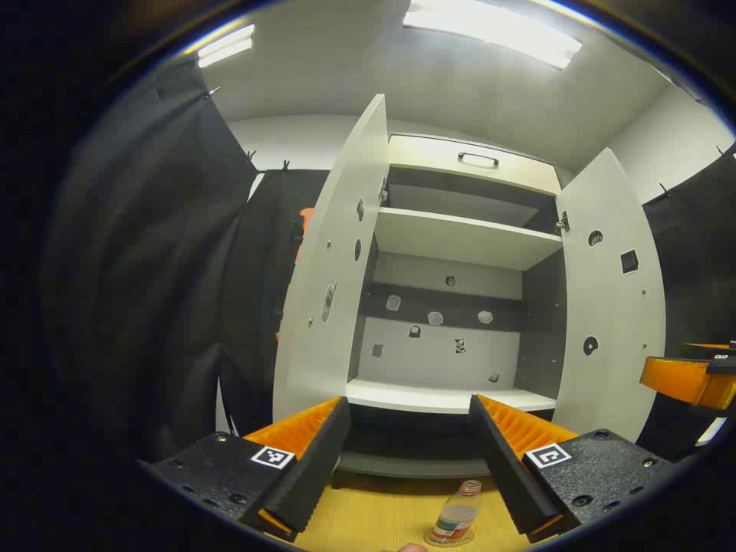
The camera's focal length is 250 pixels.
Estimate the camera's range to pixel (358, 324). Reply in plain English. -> 0.609 metres from the camera.
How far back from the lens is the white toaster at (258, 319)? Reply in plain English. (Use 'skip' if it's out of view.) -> skip
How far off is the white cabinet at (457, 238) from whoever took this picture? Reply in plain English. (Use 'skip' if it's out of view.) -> It's about 0.579 metres away.
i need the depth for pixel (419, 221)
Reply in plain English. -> Close to 0.544 metres.
